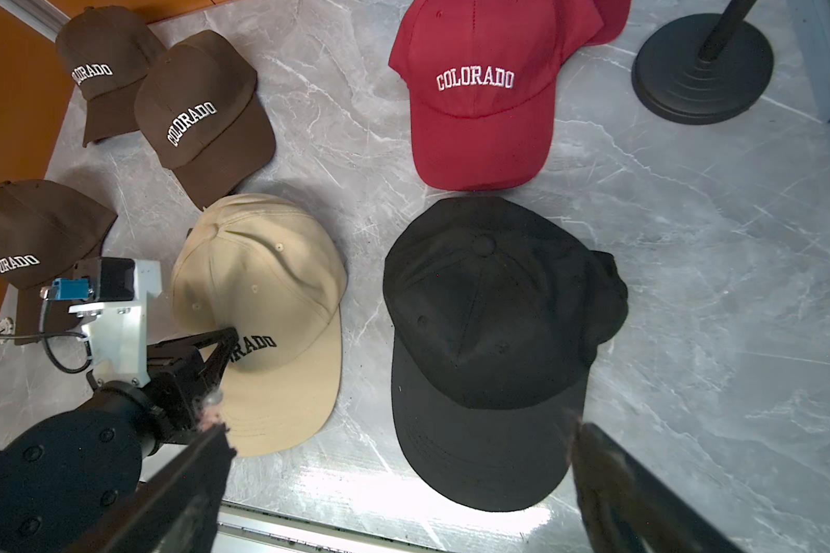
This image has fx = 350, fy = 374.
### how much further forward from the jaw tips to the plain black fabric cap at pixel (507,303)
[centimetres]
14.5 centimetres more.

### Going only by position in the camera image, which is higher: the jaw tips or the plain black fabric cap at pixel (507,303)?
The plain black fabric cap at pixel (507,303) is higher in the camera image.

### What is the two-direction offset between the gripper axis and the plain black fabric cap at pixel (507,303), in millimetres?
It's 74 millimetres to the right and 59 millimetres down.

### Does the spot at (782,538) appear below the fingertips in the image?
Yes.

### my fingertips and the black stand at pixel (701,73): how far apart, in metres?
0.436 metres, roughly.

